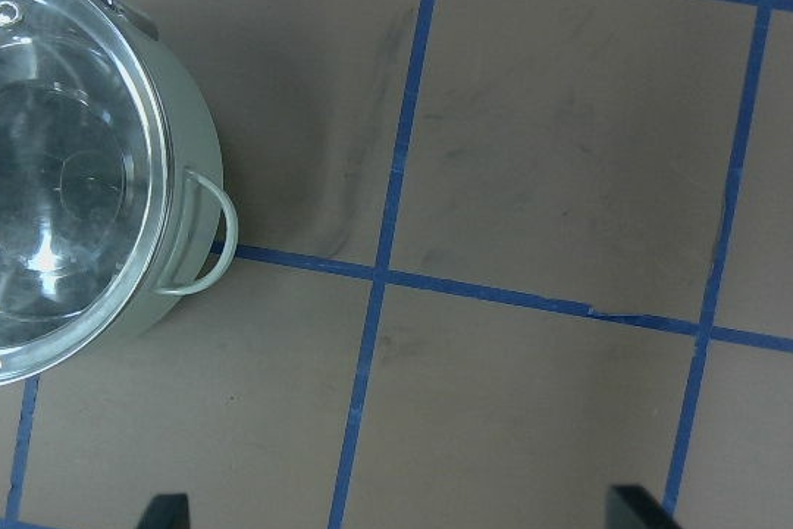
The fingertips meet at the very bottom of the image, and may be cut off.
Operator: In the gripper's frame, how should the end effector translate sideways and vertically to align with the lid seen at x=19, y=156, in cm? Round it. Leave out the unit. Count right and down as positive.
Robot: -20, -9
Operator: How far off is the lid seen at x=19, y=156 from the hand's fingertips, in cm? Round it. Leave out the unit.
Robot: 32
